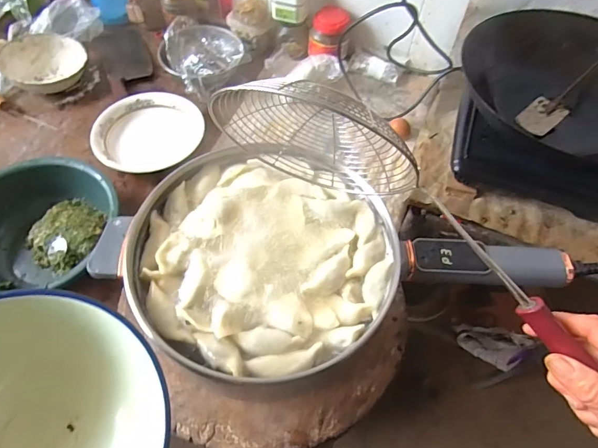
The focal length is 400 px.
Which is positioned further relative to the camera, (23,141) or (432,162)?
(23,141)

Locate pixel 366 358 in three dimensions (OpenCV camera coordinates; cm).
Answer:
(8.4, 16.8, 50.5)

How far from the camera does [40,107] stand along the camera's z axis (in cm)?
78.7

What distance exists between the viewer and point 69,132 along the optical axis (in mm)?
757

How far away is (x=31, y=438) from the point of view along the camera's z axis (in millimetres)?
300

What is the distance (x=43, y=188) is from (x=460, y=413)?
1095 mm

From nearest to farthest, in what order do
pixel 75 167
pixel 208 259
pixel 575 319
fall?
pixel 575 319, pixel 208 259, pixel 75 167

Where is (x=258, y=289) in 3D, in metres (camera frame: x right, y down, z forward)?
(-0.042, 0.067, 0.414)

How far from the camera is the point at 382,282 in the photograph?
0.421 metres

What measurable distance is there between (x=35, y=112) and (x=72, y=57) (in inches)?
6.04

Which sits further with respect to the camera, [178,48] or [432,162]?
[178,48]

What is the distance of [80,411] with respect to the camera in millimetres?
314

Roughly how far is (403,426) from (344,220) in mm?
857

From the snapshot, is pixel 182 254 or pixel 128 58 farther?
pixel 128 58

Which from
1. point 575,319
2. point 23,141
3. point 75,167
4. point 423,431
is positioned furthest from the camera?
point 423,431

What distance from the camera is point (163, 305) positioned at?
0.400 meters

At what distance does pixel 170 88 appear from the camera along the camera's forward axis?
84.6 centimetres

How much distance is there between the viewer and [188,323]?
39.3cm

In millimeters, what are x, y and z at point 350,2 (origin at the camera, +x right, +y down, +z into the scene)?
(100, -432, 796)

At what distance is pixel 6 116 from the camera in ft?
2.536

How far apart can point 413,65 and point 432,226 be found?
1.368ft

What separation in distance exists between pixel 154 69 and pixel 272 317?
68.7 cm

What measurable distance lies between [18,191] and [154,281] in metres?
0.363
